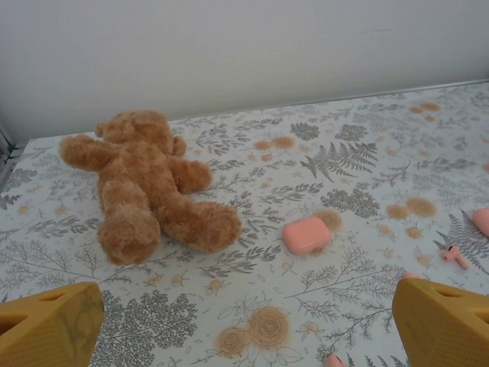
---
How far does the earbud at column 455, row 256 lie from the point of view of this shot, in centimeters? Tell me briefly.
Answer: I'd say 37.1cm.
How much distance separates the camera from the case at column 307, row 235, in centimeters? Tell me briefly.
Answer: Depth: 38.7cm.
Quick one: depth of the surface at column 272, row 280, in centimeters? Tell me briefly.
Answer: It's roughly 36.3cm from the lens.
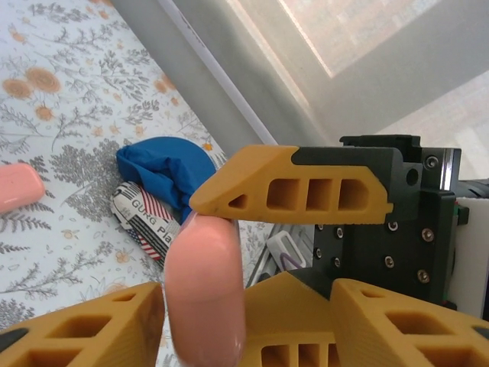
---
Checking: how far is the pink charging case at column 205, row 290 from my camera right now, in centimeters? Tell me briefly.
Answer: Depth: 7.2cm.
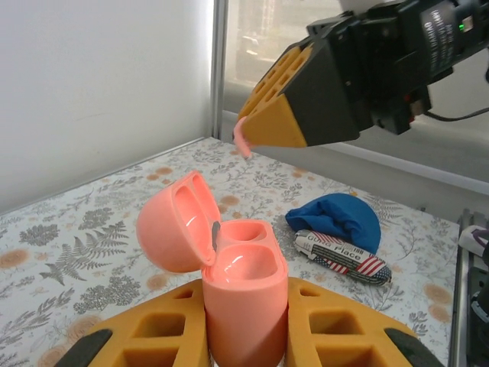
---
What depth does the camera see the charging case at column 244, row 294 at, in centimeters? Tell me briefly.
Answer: Somewhere near 6.6cm.
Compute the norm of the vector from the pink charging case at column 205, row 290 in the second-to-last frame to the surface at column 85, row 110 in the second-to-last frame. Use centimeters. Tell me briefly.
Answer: Close to 43.3cm.
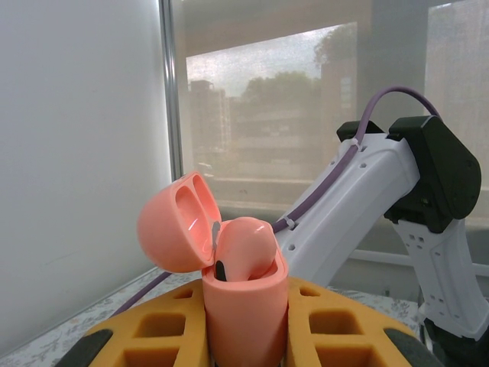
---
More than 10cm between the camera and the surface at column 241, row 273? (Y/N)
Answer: N
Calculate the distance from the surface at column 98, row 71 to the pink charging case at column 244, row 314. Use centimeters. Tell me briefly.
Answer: The distance is about 87.0cm.
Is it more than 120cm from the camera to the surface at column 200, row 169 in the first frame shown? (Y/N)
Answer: N
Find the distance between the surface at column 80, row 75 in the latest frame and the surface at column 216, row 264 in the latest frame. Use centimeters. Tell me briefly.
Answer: About 82.5cm.
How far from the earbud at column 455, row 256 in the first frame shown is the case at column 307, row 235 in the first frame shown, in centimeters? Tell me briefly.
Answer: About 18.5cm apart.
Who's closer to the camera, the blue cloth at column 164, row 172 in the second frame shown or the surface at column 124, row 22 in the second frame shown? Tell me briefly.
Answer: The blue cloth at column 164, row 172 in the second frame shown, it seems.
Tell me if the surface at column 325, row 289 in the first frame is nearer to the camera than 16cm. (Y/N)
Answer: N
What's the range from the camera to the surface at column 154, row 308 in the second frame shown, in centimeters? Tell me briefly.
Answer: It's 8.8cm away.
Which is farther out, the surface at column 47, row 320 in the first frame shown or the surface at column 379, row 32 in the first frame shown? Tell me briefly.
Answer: The more distant is the surface at column 379, row 32 in the first frame shown.
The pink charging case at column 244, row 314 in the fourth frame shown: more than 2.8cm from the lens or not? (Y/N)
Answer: Y
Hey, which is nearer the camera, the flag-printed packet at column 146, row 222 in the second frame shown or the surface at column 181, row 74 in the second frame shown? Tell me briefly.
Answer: The flag-printed packet at column 146, row 222 in the second frame shown is closest.
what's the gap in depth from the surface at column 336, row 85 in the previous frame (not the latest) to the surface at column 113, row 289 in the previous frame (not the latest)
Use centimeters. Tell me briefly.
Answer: It's 25.7cm deeper.
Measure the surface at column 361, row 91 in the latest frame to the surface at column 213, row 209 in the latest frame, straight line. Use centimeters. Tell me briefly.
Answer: Just about 78.8cm.
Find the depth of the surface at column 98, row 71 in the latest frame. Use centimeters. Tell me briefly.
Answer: It's 78.1cm away.
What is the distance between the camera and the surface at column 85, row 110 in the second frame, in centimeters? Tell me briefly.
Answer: I'd estimate 42.6cm.
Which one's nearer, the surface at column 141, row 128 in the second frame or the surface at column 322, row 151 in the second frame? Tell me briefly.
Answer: The surface at column 322, row 151 in the second frame, I think.
